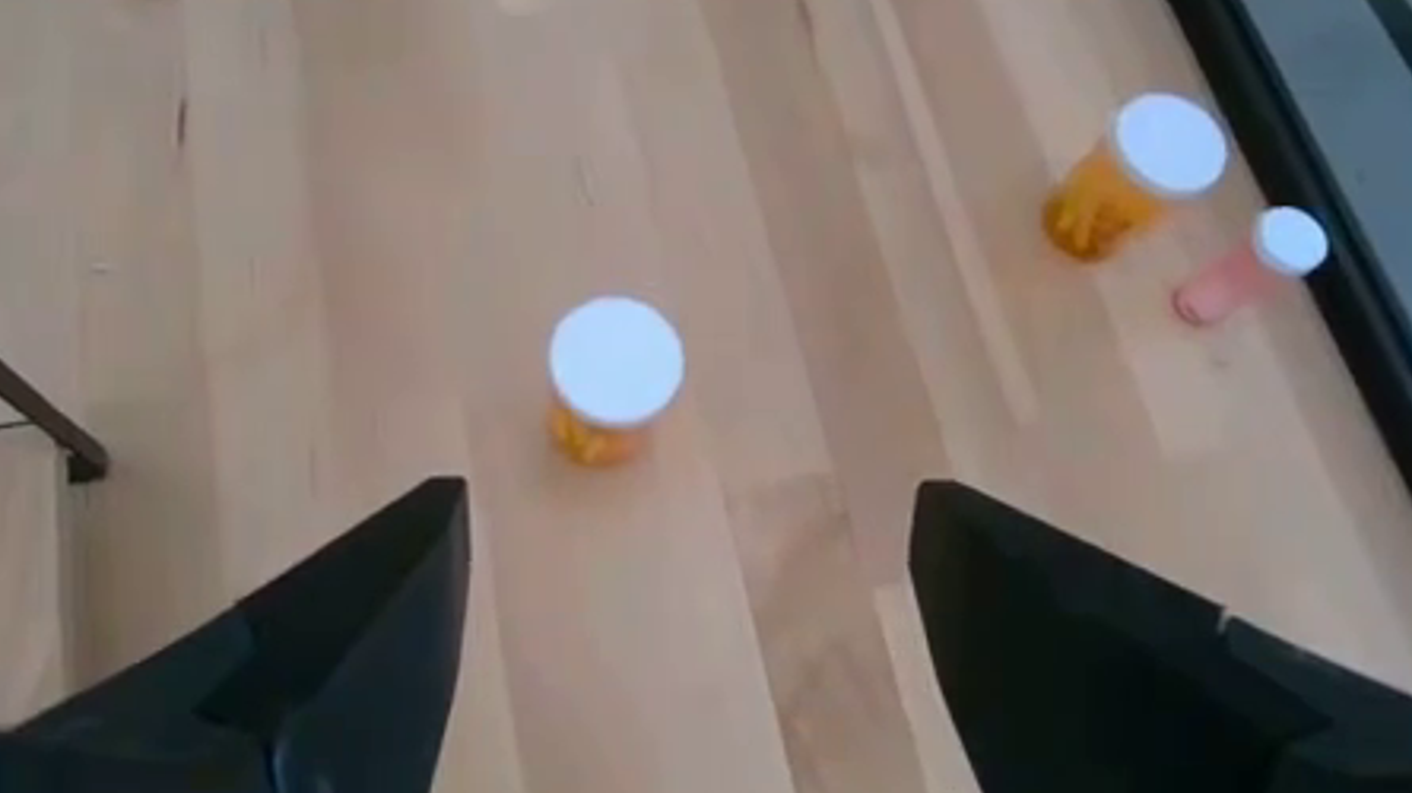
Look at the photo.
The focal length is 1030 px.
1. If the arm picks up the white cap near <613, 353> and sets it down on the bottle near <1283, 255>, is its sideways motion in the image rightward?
Yes
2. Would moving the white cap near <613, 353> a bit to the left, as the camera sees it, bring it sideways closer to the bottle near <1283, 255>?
No
